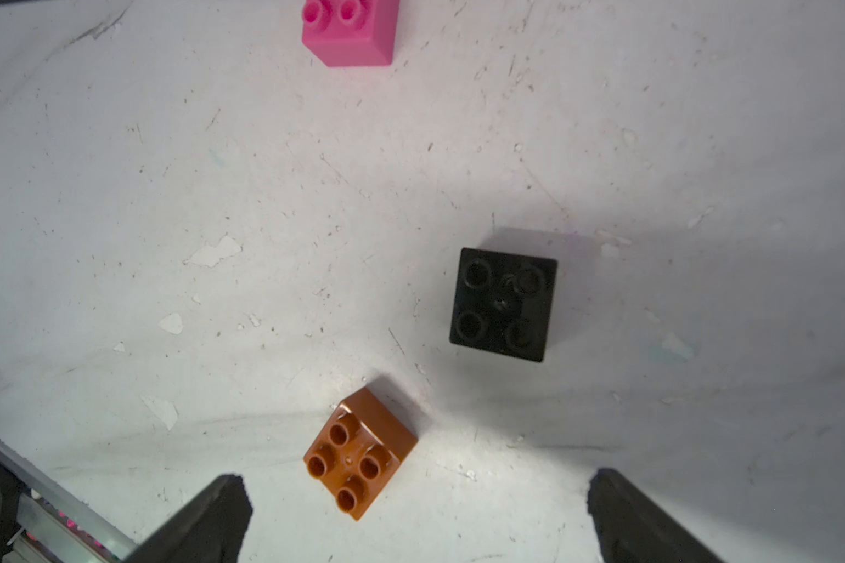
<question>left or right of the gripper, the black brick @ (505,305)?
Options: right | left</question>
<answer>right</answer>
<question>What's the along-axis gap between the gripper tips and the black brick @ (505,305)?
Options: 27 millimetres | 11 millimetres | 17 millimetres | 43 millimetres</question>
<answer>43 millimetres</answer>
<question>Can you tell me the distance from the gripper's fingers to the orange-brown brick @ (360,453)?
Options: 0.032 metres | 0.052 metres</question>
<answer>0.052 metres</answer>
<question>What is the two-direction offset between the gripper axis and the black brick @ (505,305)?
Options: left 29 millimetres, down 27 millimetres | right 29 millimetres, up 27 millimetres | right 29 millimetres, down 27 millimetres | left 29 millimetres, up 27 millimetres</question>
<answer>right 29 millimetres, up 27 millimetres</answer>
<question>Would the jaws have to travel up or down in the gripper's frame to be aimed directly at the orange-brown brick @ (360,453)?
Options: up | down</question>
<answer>down</answer>
